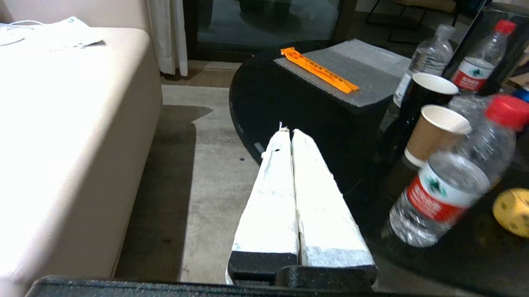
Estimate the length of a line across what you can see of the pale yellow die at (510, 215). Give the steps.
Real span ≈ 6.3 cm
Edges: (510, 189), (510, 231)
Span in pixels = 231 - 189 = 42 px
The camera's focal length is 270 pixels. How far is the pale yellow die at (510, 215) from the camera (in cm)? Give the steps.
Distance from the camera = focal length * real span / span in pixels = 270 * 6.3 / 42 = 40.5 cm
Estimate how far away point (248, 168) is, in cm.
106.9
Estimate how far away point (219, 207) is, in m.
0.91
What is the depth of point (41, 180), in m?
0.39
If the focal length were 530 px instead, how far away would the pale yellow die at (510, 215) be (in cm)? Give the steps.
Distance from the camera = focal length * real span / span in pixels = 530 * 6.3 / 42 = 79.5 cm
